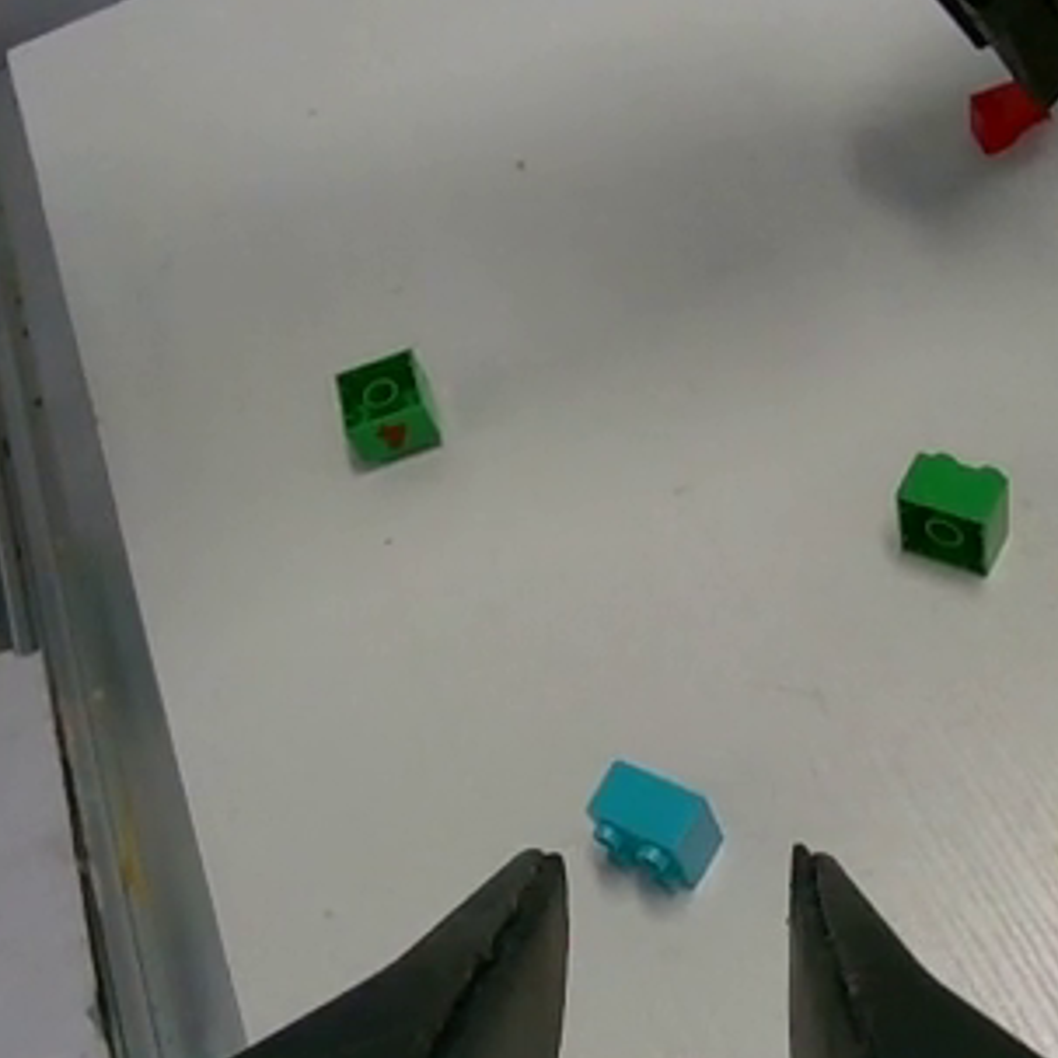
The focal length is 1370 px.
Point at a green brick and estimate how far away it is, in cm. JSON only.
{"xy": [954, 511], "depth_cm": 43.4}
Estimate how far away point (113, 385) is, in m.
0.572
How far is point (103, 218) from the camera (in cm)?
62.6
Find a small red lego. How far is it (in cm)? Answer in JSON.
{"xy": [1000, 116], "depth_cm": 54.0}
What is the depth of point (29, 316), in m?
0.610
